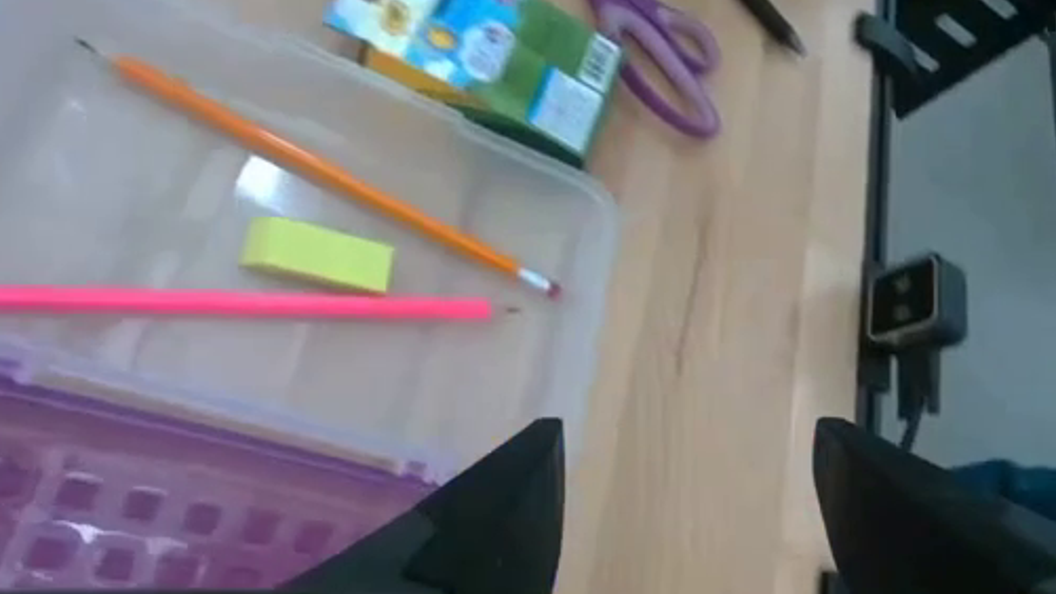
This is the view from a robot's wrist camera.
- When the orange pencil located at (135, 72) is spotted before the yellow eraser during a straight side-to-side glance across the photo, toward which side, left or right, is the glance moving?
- Right
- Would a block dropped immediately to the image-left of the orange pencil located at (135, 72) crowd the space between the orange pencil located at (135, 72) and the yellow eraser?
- No
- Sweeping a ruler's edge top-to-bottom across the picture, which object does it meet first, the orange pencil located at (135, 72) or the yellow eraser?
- The orange pencil
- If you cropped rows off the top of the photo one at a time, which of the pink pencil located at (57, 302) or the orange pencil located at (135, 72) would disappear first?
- The orange pencil
